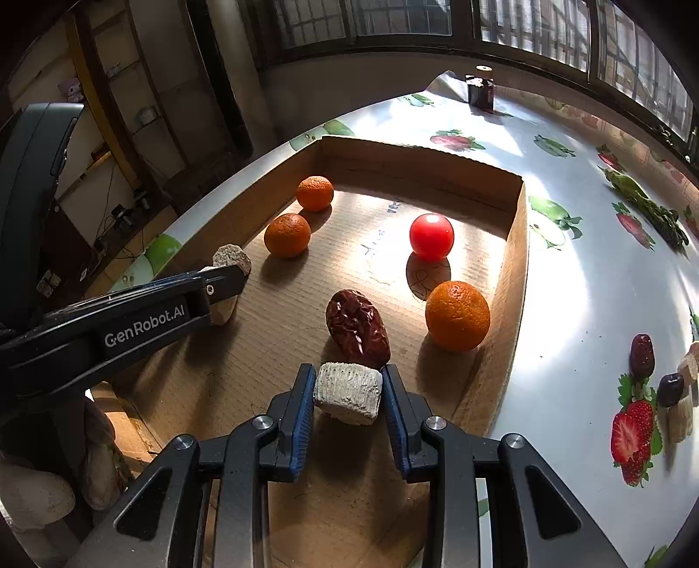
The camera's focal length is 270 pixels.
Compute the depth of pixel (x=506, y=155) in camera coordinates. Tell me briefly. Maybe 25.8cm.
nearer the camera? pixel (x=324, y=224) or pixel (x=395, y=95)
Answer in a sentence. Pixel (x=324, y=224) sits closer.
Distance from pixel (x=395, y=95) to pixel (x=376, y=362)? Answer in a sentence. I'd say 144.9cm.
Which one is more in the foreground, pixel (x=367, y=489) or pixel (x=166, y=453)? Answer in a sentence. Pixel (x=166, y=453) is closer.
hey which is further back, pixel (x=152, y=480) or pixel (x=376, y=362)
Answer in a sentence. It's pixel (x=376, y=362).
